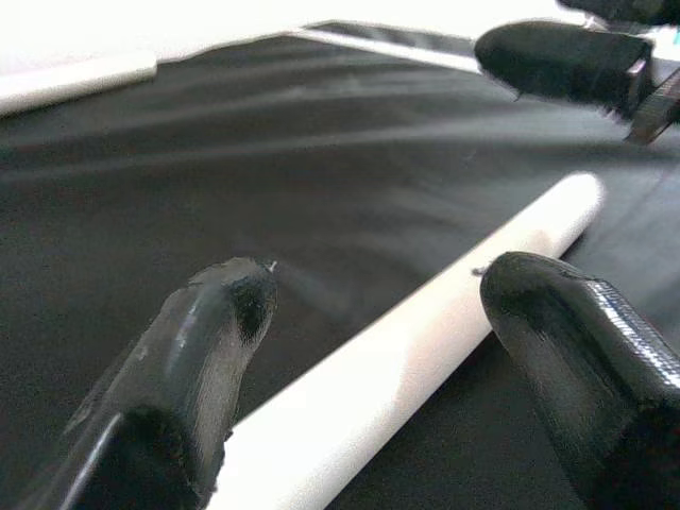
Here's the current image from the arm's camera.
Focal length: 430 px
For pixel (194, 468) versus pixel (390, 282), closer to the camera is pixel (194, 468).
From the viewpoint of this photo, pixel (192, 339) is 64 millimetres away.
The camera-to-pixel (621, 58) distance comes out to 142 millimetres.
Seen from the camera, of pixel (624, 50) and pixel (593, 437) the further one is pixel (624, 50).
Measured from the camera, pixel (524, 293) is 84 millimetres away.
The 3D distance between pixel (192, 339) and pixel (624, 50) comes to 161 millimetres.
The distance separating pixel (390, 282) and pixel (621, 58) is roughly 132 millimetres.
